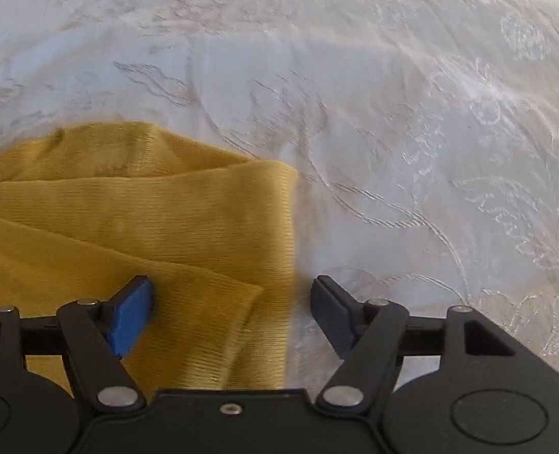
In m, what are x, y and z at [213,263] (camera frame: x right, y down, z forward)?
(-0.025, 0.014, 0.144)

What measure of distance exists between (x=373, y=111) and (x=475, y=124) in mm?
60

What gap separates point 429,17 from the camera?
8.74 inches

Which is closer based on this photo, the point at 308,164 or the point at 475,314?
the point at 475,314

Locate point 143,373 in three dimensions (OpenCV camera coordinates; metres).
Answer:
(-0.050, 0.056, 0.129)

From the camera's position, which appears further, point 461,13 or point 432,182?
point 461,13

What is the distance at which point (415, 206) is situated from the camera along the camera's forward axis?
0.540 ft

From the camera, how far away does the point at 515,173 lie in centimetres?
16.9

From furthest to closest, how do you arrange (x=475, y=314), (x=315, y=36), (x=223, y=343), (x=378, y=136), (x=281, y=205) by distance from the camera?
(x=315, y=36) > (x=378, y=136) > (x=281, y=205) > (x=223, y=343) > (x=475, y=314)

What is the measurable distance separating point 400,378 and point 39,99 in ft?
0.744

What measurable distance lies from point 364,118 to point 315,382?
0.125 m

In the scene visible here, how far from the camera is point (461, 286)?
15.0 cm

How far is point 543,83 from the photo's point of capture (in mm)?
199

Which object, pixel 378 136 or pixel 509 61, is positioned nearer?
pixel 378 136

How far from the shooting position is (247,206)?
151mm

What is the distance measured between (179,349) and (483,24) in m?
0.285

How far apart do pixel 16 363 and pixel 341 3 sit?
0.854 feet

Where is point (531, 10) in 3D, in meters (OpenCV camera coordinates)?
(0.231, -0.182, 0.240)

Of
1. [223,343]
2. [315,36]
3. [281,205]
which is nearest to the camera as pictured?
[223,343]

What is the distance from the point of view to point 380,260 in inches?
6.16

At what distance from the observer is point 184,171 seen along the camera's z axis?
15.9 cm

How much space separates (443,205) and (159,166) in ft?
0.426

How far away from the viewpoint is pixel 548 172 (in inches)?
6.60
